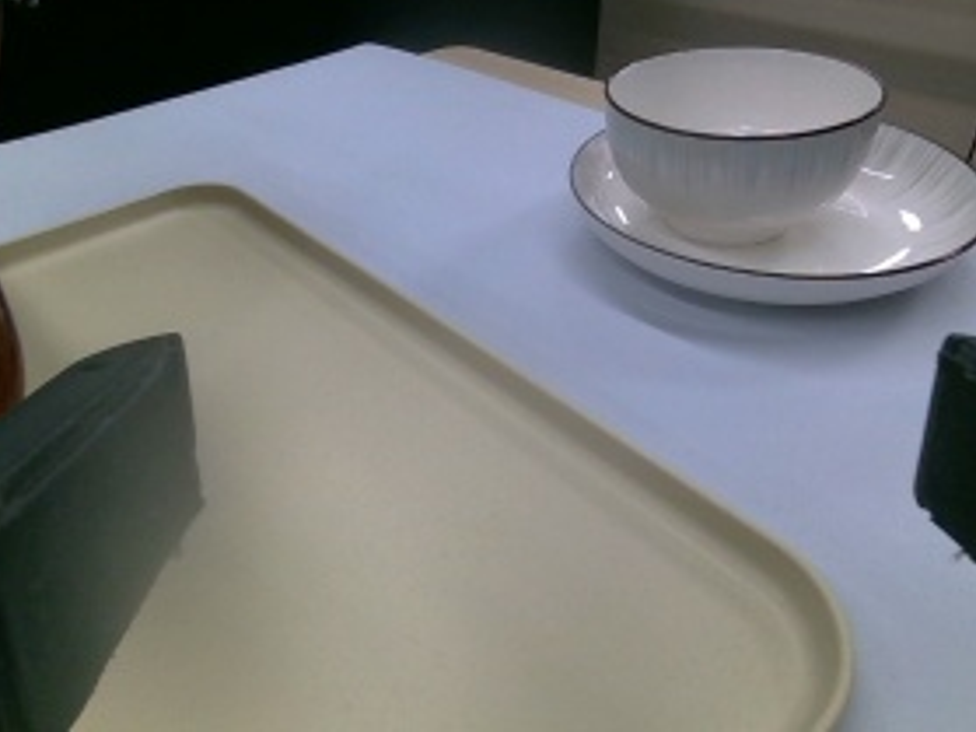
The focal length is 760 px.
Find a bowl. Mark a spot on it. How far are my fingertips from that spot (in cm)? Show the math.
Where the fingertips would meet: at (548, 355), depth ≈ 11.2 cm
Bowl: at (781, 145), depth ≈ 27.7 cm
Ahead = object depth - fingertip depth = 27.7 - 11.2 = 16.5 cm
Right of the fingertips ≈ 9.8 cm
Down from the fingertips ≈ -6.7 cm
Total distance = sqrt(ahead^2 + right^2 + down^2) = sqrt(16.5^2 + 9.8^2 + (-6.7)^2) = 20.3 cm
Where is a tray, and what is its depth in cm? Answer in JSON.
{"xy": [449, 569], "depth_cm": 21.2}
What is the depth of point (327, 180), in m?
0.439
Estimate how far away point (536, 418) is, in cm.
25.7
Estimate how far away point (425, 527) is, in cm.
22.4
